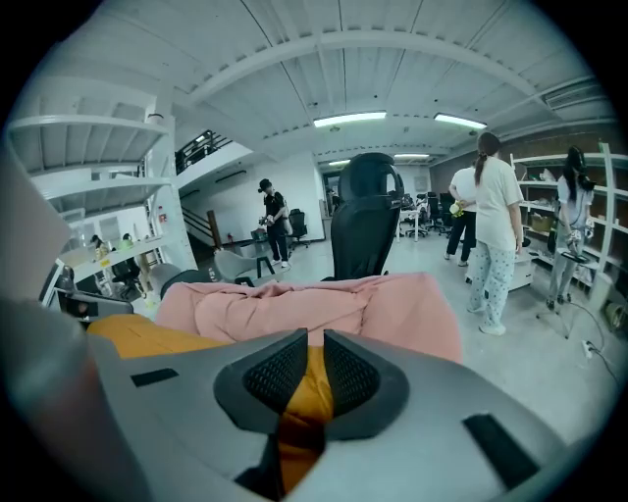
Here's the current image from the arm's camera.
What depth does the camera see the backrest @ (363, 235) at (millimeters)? 471 millimeters.
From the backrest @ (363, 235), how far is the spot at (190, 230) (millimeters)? 5737 millimeters.
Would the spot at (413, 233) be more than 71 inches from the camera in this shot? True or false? True.
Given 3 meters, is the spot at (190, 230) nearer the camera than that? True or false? False.
